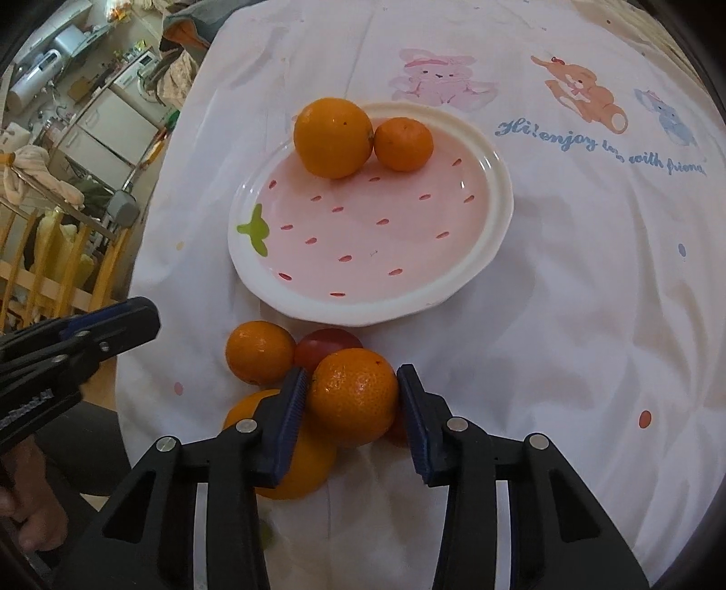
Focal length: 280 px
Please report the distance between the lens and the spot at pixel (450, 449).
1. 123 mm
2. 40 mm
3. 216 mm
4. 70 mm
4
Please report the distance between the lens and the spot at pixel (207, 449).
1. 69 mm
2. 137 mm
1
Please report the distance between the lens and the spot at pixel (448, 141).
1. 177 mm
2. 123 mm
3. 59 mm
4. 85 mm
1
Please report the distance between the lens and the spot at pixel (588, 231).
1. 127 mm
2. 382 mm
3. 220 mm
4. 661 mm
1
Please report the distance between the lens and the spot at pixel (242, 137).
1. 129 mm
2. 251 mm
2
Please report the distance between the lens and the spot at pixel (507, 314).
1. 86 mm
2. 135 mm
2
